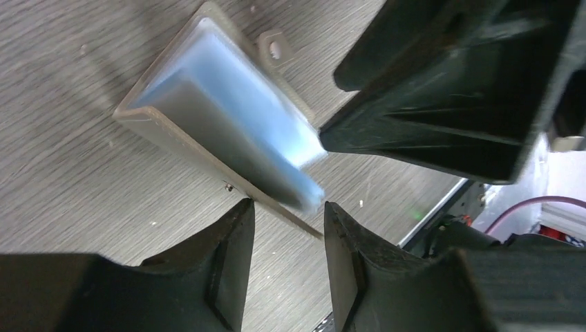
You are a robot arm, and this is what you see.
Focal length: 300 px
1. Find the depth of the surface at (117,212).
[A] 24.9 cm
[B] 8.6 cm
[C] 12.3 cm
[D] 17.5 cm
D
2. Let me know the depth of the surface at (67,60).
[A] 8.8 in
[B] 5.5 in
B
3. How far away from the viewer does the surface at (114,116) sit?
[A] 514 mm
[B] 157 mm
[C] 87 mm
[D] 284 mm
B
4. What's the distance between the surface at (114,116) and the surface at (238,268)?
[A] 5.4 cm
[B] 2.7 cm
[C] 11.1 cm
C
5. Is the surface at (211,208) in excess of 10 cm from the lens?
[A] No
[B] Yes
B
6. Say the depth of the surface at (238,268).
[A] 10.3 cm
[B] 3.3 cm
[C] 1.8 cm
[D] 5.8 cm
A
